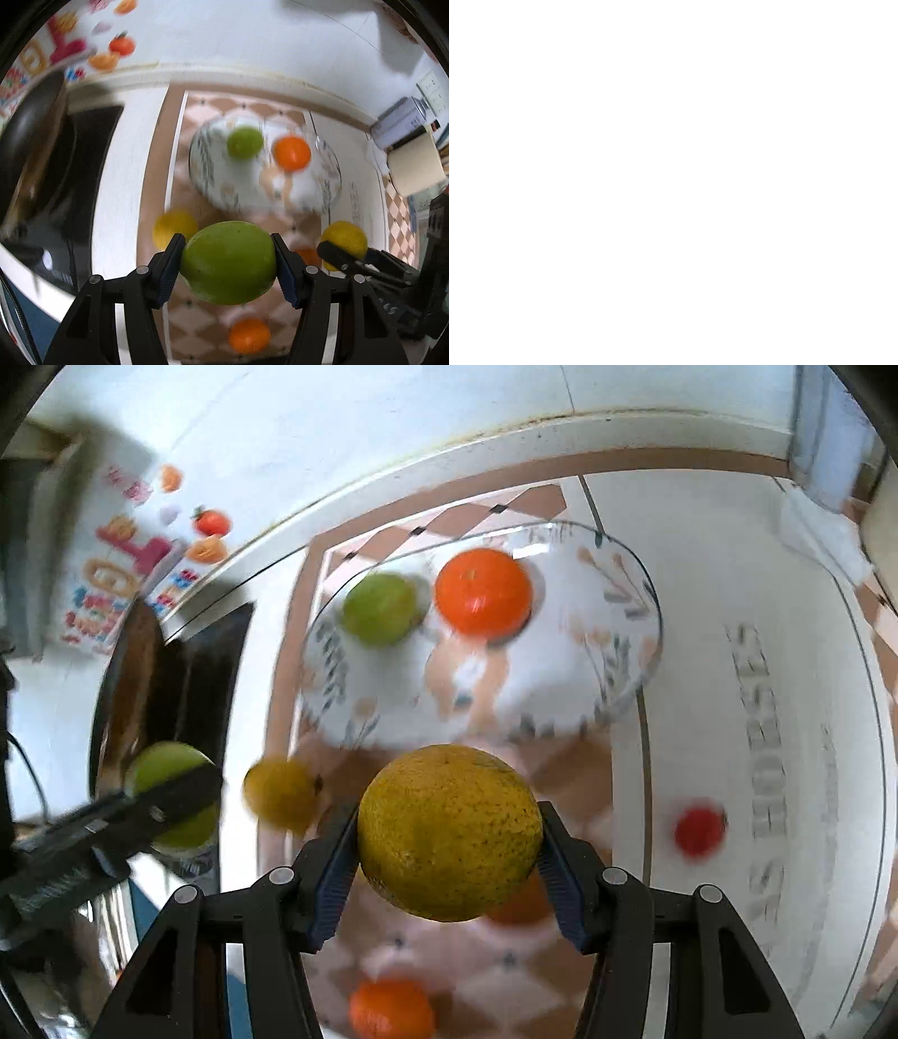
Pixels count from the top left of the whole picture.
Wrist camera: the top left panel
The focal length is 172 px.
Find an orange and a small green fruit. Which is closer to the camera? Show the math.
Orange: at (249, 335), depth ≈ 17.3 cm
Small green fruit: at (244, 142), depth ≈ 23.8 cm
Compare the depths: 17.3 < 23.8
Closer to the camera: orange
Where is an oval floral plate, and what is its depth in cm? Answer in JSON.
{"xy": [213, 180], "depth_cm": 26.2}
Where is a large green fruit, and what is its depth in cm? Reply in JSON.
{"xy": [229, 262], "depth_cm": 8.1}
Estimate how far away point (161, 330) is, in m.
0.20
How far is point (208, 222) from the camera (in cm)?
25.4
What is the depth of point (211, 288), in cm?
7.8
